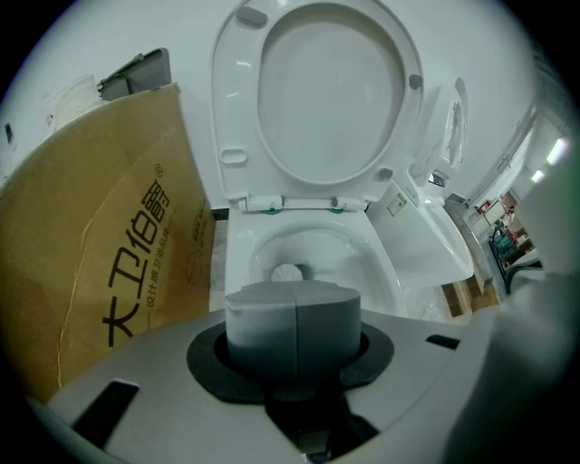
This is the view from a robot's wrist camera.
Tell me the depth offset from the surface at 337,346 to the surface at 251,266. Report lengths in millimetres. Digits only.

175

How far back from the lens is the bowl near 385,267, in millimetres? Digits only.

271

what is distance of the surface at 406,207 to the camera
Report lengths in millimetres. Digits only.

485

Of the surface at 254,260 and the surface at 281,351, which sits deeper in the scene?

surface at 254,260

